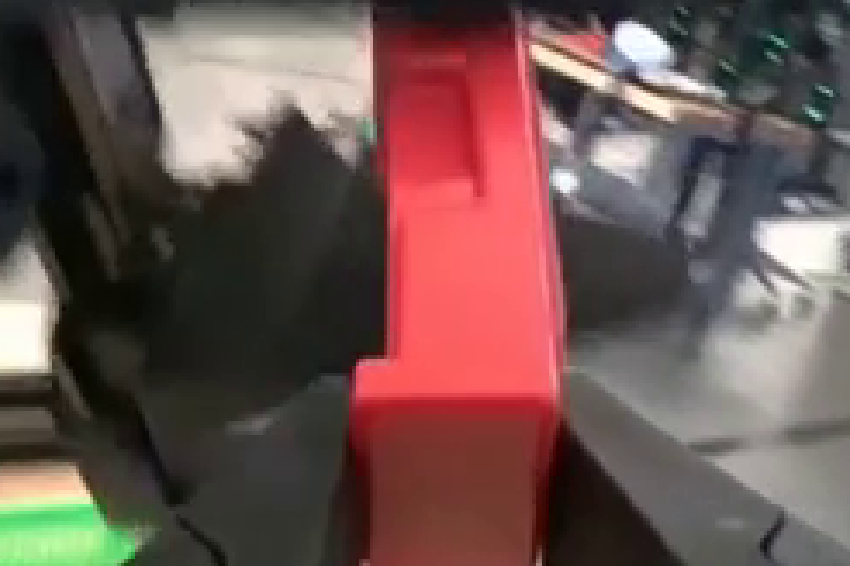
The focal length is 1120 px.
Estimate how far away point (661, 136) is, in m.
3.39
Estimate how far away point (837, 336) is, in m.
4.47
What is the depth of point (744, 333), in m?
4.15
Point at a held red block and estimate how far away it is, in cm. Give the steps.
Position in the image: (457, 343)
Edge pixels: (388, 306), (560, 317)
Span in pixels = √((560 − 388)² + (317 − 306)²) = 172 px
Real span ≈ 1.4 cm
Distance = focal length × real span / span in pixels = 1120 × 1.4 / 172 = 9.1 cm
